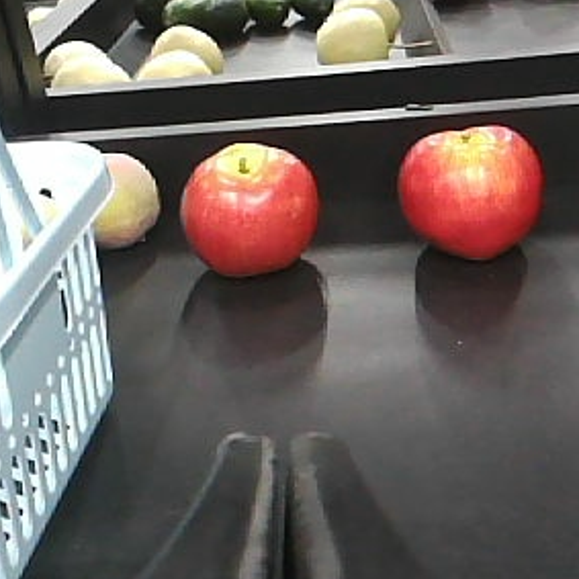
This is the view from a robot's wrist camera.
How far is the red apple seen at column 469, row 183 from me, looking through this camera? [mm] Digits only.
668
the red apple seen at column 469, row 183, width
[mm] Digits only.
95
